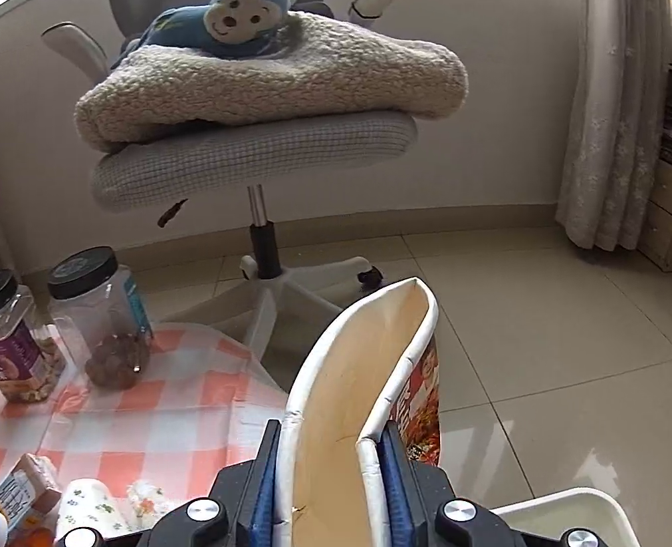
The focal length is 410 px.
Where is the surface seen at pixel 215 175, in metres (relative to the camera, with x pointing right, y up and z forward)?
(-0.144, 0.121, 0.470)

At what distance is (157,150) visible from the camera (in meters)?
0.471

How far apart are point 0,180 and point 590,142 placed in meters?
1.907

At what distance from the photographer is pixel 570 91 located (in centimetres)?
116.1

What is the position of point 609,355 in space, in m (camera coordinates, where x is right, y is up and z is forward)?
(0.647, -0.168, 0.797)

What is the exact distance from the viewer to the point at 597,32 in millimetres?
843

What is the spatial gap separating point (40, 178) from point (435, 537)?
1493mm

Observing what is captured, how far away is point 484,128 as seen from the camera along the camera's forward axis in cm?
123.1

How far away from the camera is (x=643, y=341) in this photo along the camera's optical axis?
0.822 meters

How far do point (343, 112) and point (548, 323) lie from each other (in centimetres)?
72.6

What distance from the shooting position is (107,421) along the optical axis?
15.78 inches

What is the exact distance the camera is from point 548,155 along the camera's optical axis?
50.22 inches

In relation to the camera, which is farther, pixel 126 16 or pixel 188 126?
pixel 126 16

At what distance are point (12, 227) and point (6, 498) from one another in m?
1.293

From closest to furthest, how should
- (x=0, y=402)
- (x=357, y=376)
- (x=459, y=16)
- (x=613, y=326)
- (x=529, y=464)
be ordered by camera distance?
(x=357, y=376) < (x=0, y=402) < (x=529, y=464) < (x=613, y=326) < (x=459, y=16)

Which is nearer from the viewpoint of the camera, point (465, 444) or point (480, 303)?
point (465, 444)

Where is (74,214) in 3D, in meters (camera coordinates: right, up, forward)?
(-0.879, 0.231, 1.183)

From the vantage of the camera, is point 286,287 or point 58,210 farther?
point 58,210

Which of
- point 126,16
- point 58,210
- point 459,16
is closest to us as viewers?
point 126,16

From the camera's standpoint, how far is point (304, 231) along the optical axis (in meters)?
1.344

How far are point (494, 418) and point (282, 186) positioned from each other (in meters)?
0.920

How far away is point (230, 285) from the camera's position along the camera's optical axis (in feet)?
3.874

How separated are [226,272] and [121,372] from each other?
0.816m
